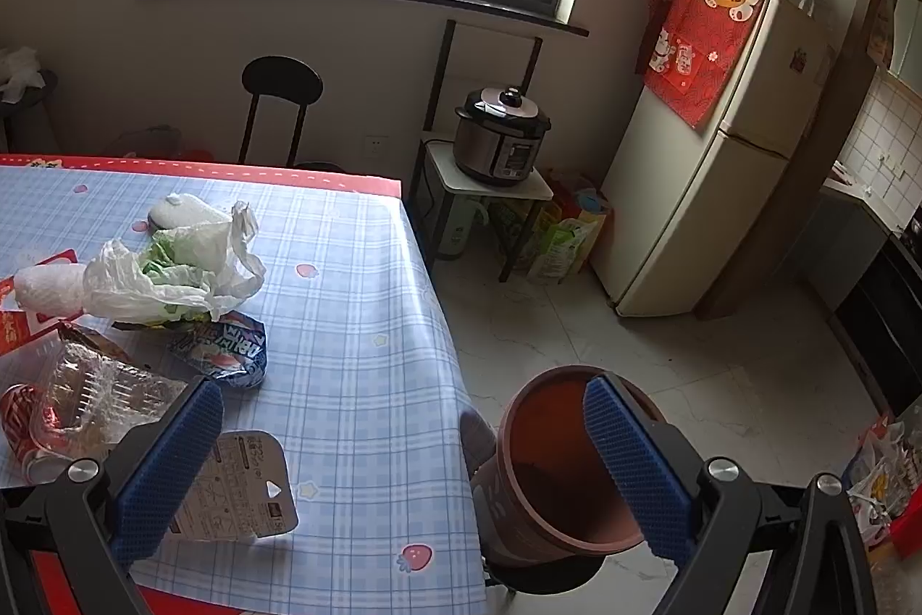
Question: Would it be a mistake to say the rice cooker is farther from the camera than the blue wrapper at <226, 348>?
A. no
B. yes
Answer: A.

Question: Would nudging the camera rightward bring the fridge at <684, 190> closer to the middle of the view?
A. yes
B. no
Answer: A.

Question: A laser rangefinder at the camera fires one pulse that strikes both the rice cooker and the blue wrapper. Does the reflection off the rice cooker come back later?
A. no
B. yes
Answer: B.

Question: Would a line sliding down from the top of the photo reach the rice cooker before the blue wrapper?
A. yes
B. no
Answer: A.

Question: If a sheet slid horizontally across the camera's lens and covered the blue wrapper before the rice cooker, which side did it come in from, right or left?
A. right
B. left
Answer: B.

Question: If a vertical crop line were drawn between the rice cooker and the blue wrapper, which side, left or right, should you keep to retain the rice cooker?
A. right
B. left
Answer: A.

